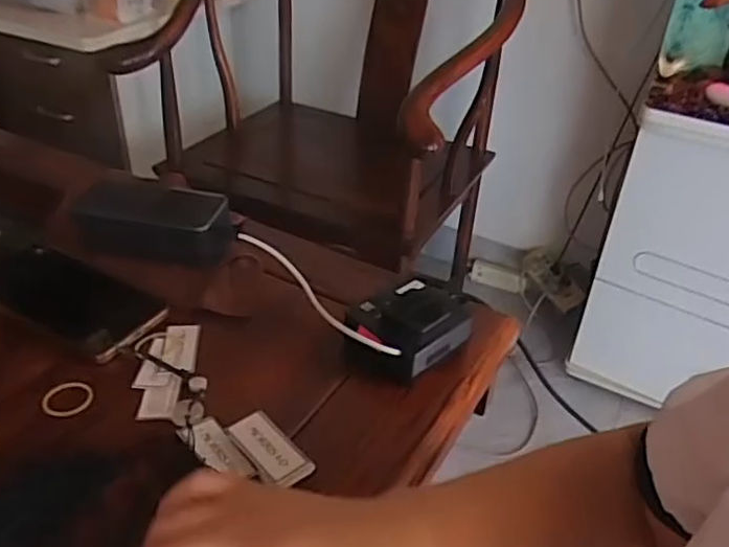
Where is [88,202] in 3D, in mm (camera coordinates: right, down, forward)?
(-255, -66, 629)

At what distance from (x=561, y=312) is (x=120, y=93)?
3.831 ft

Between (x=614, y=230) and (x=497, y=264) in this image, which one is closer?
(x=614, y=230)

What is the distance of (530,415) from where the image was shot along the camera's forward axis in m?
1.433

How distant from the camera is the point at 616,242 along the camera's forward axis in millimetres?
1373

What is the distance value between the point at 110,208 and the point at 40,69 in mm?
1242

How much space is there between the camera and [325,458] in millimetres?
438

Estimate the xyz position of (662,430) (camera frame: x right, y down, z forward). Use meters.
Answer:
(0.156, 0.082, 0.339)

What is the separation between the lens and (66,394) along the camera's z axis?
18.97 inches

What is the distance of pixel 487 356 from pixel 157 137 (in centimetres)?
107.7

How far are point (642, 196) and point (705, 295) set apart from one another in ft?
0.796

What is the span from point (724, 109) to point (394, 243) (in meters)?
0.670

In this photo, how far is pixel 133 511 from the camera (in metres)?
0.402

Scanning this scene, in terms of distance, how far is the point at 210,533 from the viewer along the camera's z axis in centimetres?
29.0

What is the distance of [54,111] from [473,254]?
3.838 ft

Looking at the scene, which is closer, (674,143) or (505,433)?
(674,143)

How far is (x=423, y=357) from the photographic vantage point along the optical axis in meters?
0.493

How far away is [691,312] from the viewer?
1342 mm

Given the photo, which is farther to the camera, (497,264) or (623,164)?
(497,264)

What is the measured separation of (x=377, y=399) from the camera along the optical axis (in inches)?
19.19

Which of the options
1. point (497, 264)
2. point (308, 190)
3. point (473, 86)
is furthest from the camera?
point (497, 264)

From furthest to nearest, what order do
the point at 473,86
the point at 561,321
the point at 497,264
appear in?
the point at 497,264 → the point at 561,321 → the point at 473,86

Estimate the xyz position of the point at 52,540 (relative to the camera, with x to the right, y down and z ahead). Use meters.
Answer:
(-0.180, 0.154, 0.391)
